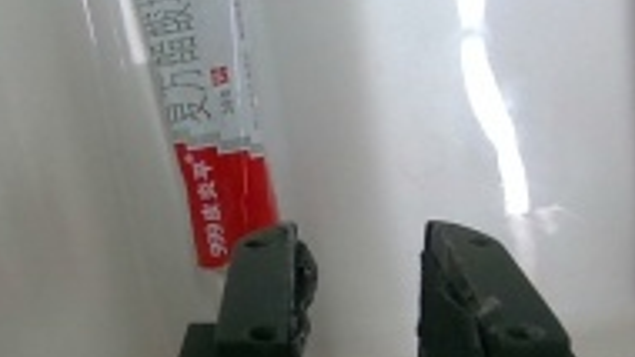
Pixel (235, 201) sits 16.4 cm from the camera.
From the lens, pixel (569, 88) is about 18.0 cm away.
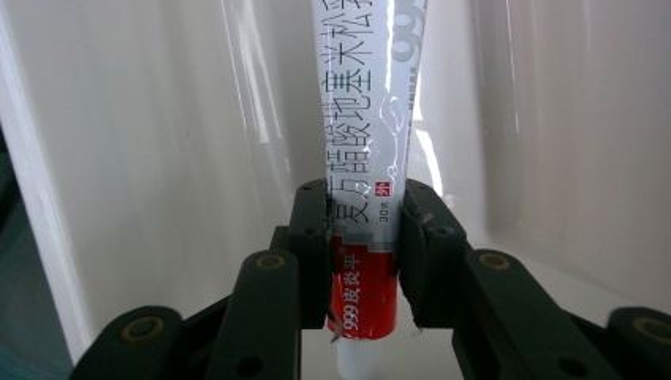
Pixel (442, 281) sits 7.6 cm from the camera.
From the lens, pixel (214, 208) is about 19.3 cm away.
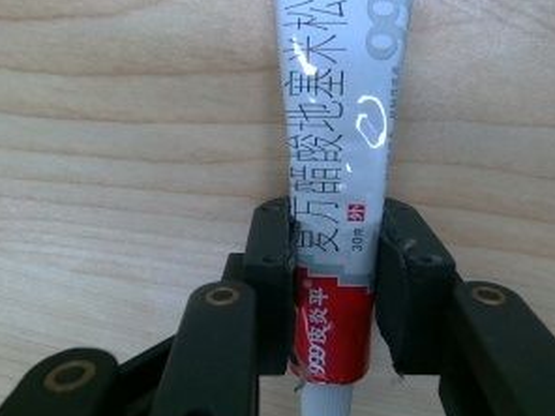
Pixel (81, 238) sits 11.1 cm from the camera.
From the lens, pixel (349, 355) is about 7.9 cm away.
